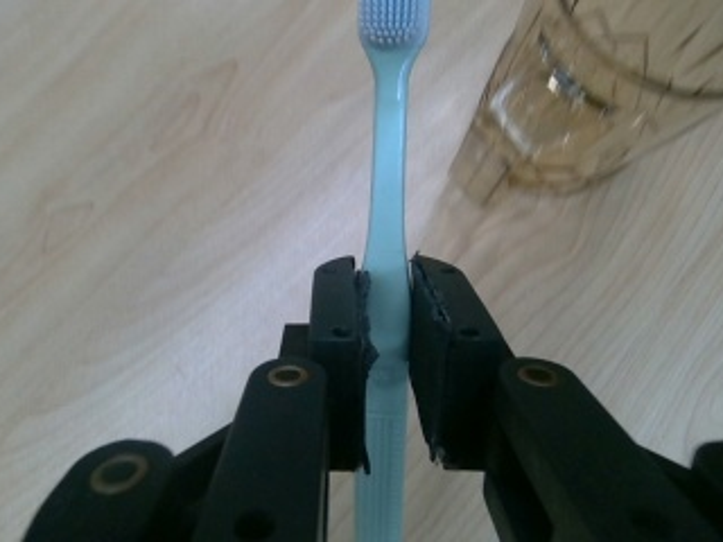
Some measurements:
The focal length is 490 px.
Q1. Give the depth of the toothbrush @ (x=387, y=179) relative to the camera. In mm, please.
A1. Roughly 100 millimetres.

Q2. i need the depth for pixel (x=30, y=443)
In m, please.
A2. Roughly 0.207 metres.

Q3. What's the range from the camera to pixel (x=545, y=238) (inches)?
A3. Roughly 9.2 inches.

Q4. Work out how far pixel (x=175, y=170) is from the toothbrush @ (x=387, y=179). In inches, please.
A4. Roughly 6.5 inches.

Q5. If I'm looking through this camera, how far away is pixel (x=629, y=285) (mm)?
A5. Roughly 233 millimetres.

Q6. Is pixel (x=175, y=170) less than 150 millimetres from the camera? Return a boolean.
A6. False

